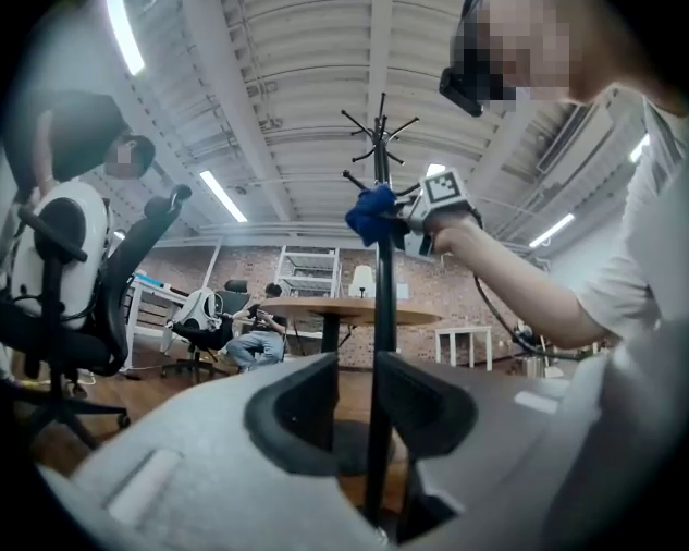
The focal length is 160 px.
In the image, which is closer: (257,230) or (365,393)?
(365,393)

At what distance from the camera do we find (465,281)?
284.9 cm

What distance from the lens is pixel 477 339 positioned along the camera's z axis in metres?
2.40

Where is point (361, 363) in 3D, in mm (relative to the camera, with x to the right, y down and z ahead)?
(268, 1386, 2409)

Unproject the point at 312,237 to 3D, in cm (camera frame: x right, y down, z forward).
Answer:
(-64.4, -76.5, 327.0)

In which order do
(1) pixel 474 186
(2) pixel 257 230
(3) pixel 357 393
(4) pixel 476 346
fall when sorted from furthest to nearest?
(2) pixel 257 230 > (4) pixel 476 346 > (1) pixel 474 186 > (3) pixel 357 393

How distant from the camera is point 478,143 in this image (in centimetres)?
137.5

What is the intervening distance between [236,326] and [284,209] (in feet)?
7.20

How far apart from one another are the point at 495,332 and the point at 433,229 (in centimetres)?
376.6

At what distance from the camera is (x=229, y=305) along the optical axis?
1.58 metres

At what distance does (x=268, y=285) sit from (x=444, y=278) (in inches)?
119.17

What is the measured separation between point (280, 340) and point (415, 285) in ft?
7.87

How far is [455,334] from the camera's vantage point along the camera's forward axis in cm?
247.2

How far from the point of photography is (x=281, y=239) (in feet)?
10.83

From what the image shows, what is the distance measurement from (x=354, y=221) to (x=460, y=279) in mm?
3436

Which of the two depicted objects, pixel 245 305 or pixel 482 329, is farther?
pixel 482 329

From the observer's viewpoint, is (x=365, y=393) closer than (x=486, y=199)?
Yes

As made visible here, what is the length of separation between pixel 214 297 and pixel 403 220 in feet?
5.34

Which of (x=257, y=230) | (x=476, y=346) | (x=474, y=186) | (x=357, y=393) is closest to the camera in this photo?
(x=357, y=393)

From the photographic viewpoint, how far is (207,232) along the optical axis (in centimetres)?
321.7

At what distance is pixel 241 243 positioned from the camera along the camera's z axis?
130.34 inches

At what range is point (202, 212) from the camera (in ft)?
9.54

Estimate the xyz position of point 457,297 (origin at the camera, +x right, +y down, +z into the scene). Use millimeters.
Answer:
(2150, 433, 2742)
